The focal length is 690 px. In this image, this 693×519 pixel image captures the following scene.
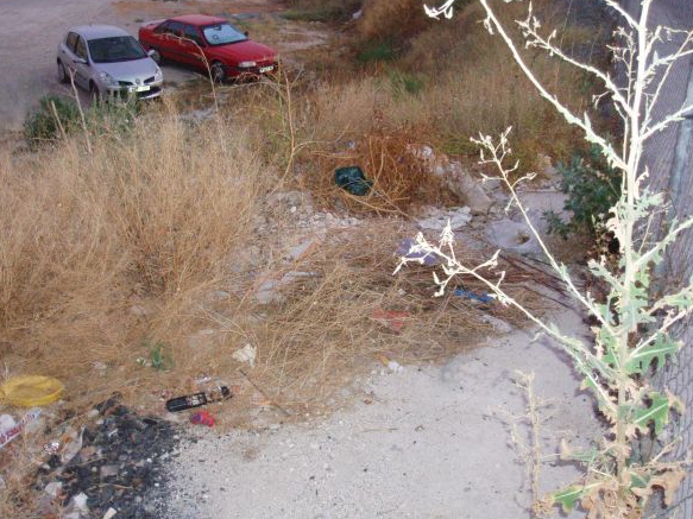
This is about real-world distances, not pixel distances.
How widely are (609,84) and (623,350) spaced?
0.99 m

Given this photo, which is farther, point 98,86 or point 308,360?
point 98,86

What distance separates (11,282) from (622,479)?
361 cm

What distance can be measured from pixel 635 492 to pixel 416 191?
14.1ft

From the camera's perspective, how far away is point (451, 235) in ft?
8.85

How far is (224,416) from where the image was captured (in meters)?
4.05

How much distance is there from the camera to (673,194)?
413 centimetres

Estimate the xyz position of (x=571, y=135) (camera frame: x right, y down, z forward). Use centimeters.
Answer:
(264, -145, 811)

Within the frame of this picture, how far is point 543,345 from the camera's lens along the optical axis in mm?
4628

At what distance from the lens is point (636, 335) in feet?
13.8

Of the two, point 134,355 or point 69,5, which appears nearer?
point 134,355

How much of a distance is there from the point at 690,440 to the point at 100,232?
12.5 ft

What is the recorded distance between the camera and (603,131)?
822 centimetres

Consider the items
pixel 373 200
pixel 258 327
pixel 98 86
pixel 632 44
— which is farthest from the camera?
pixel 98 86

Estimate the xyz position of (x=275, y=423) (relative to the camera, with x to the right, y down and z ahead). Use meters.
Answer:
(-0.41, 0.94, 4.00)

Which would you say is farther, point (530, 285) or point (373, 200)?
point (373, 200)

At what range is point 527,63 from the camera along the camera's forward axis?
9.63 m

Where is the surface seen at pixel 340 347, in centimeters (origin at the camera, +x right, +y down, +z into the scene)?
(-4, 58, 455)

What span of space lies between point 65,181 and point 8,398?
171 cm

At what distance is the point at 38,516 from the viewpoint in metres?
3.40

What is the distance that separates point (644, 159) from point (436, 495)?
13.9 ft

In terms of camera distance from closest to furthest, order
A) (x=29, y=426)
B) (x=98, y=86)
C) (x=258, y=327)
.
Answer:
1. (x=29, y=426)
2. (x=258, y=327)
3. (x=98, y=86)

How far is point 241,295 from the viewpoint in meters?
5.02
